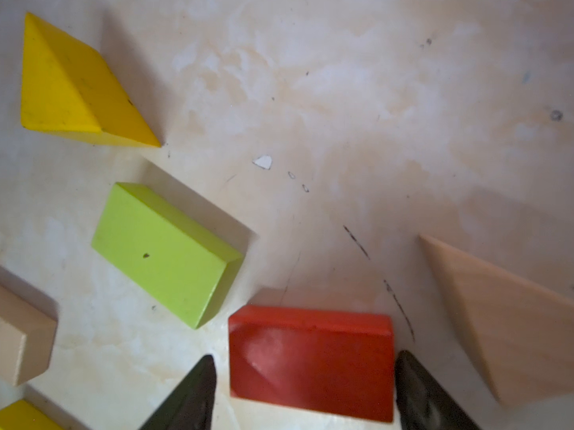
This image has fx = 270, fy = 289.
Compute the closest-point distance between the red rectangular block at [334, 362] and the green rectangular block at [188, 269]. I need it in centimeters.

1

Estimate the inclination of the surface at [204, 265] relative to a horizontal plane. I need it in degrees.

2

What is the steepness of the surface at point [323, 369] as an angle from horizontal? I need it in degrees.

5

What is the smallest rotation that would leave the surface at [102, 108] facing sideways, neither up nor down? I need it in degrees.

1

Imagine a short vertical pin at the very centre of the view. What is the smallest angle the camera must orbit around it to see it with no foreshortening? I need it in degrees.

72

